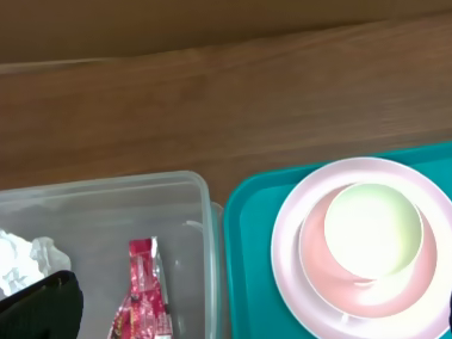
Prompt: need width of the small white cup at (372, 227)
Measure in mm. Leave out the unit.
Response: 74

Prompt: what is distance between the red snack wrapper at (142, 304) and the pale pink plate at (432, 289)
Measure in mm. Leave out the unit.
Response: 269

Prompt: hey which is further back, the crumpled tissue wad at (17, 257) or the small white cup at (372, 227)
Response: crumpled tissue wad

